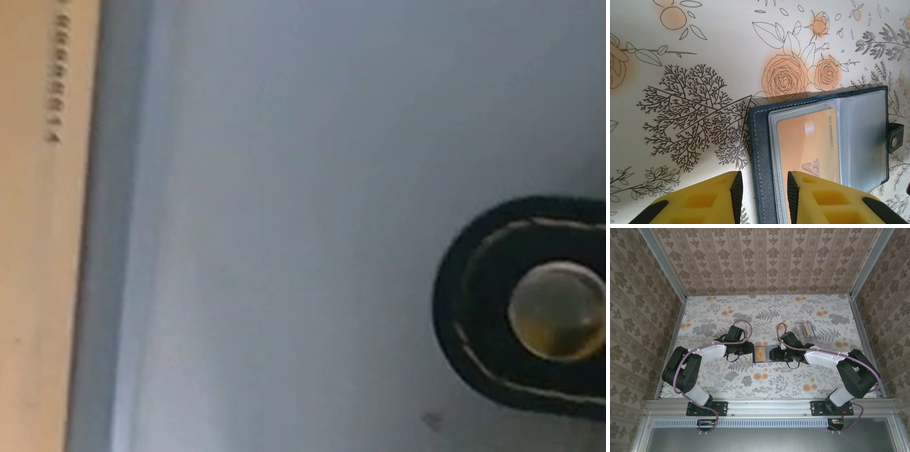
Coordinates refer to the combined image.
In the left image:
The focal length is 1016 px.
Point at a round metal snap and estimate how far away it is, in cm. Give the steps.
Pixel: (560, 316)
Opposite edges: (561, 261), (561, 363)
Apparent span = 363 - 261 = 102 px
Real span ~ 1.0 cm
Distance = focal length * real span / apparent span = 1016 * 1.0 / 102 = 10.0 cm
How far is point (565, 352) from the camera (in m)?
0.100
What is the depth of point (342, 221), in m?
0.130
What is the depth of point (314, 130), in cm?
13.1
